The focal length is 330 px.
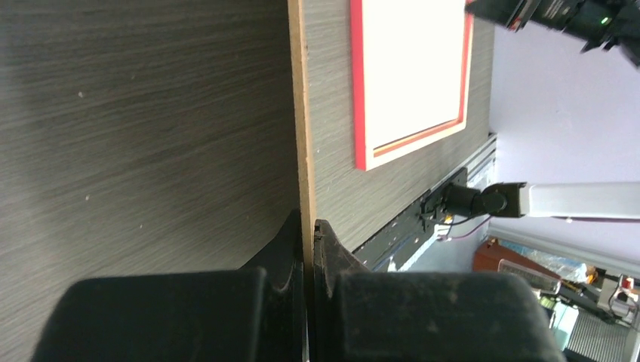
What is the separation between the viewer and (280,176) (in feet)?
1.192

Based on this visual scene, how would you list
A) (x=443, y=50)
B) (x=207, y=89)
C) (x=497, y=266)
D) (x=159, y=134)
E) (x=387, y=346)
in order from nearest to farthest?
(x=387, y=346) → (x=159, y=134) → (x=207, y=89) → (x=443, y=50) → (x=497, y=266)

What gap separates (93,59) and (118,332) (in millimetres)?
257

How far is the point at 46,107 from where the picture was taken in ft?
0.690

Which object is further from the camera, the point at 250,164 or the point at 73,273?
the point at 250,164

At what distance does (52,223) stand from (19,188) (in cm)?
3.1

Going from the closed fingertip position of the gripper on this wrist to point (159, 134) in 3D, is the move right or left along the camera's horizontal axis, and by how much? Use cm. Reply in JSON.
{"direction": "left", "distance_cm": 12.7}

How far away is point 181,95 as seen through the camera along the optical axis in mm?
271

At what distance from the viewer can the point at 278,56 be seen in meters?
0.332

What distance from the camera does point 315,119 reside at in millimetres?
386

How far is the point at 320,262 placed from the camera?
0.089m

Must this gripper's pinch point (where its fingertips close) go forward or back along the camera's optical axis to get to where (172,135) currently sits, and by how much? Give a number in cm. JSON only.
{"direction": "forward", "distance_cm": 12.2}

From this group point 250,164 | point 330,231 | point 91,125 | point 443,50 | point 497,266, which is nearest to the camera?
point 330,231

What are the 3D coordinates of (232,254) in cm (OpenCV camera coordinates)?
(-9.1, 7.5, 33.6)

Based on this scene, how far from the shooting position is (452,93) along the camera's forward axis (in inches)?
24.65

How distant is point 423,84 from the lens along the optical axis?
0.537 meters

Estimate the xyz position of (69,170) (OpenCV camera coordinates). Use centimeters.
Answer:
(-17.5, -0.8, 22.6)

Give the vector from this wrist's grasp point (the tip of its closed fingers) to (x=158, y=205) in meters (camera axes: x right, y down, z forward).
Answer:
(-0.133, 0.002, 0.125)

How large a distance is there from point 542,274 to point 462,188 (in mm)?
412

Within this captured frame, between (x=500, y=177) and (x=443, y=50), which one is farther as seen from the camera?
(x=500, y=177)

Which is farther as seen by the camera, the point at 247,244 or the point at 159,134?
the point at 247,244

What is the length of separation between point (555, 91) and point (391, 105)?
0.520 metres

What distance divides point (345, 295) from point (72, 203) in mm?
265

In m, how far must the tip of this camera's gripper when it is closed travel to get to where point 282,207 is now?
0.228

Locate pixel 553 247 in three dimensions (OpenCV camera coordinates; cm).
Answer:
(62.8, 17.8, 86.8)

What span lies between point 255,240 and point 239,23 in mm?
216

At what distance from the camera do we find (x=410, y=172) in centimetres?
57.4
